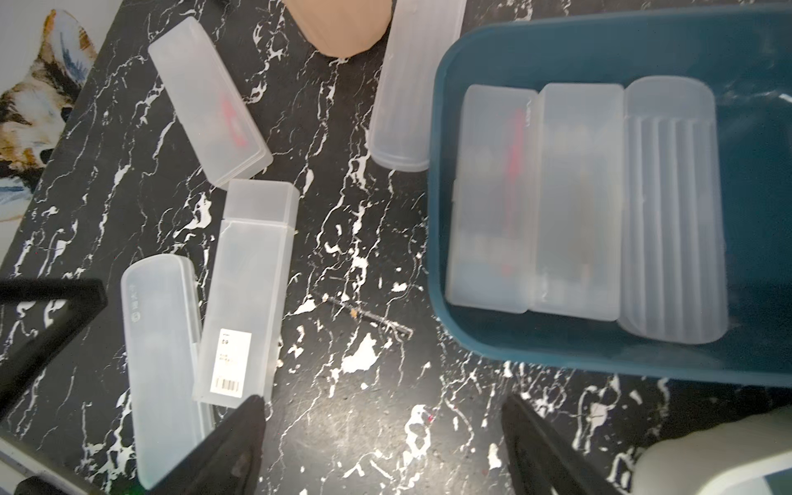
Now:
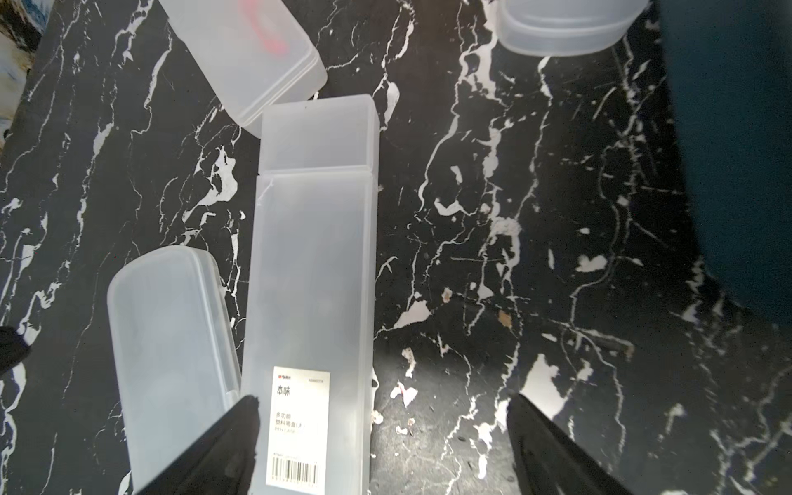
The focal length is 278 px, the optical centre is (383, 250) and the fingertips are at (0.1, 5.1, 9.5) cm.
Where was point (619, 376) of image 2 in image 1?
[404, 347]
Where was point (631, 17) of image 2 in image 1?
[428, 162]
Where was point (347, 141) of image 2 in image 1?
[275, 207]
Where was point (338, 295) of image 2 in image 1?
[263, 294]
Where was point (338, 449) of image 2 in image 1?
[251, 374]
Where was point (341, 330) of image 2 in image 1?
[263, 313]
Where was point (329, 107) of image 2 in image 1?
[266, 186]
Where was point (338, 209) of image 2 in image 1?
[266, 245]
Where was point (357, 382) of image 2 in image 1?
[265, 342]
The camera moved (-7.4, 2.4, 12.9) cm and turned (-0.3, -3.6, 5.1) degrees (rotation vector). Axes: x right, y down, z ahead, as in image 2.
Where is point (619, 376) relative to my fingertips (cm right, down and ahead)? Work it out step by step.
Match in image 1: (404, 347)
Lens distortion: small
With the camera's turn undone = (404, 347) rotated by (0.3, 3.6, -5.1) degrees = (430, 343)
Shift in x = 430 - 619 = -189 px
Pixels from centre = 430 - 383 = 47 px
Depth = (focal length · move right - pixels from centre · move ahead) / shift = (278 · (-7.4) - 47 · 12.9) / (-189) = (-2057.2 - 606.3) / (-189) = -2663.5 / (-189) = 14.1 cm
Right of the camera ≈ 12.0 cm
Down from the camera ≈ 6.0 cm
From the fingertips = (right, down, depth) - fingertips = (12.0, 6.0, 14.1) - (0.1, 5.1, 9.5) = (11.9, 0.9, 4.6) cm
Would closing now pinch that exact spot? no
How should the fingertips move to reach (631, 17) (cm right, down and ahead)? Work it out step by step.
Match in image 1: (428, 162)
Lens distortion: small
With the camera's turn undone = (428, 162) rotated by (0.3, 3.6, -5.1) degrees = (438, 155)
Shift in x = 438 - 631 = -193 px
Pixels from centre = 438 - 383 = 55 px
Depth = (focal length · move right - pixels from centre · move ahead) / shift = (278 · (-7.4) - 55 · 12.9) / (-193) = (-2057.2 - 709.5) / (-193) = -2766.7 / (-193) = 14.3 cm
Right of the camera ≈ 12.8 cm
Down from the camera ≈ -11.2 cm
From the fingertips = (right, down, depth) - fingertips = (12.8, -11.2, 14.3) - (0.1, 5.1, 9.5) = (12.7, -16.3, 4.8) cm
Would closing now pinch that exact spot? no
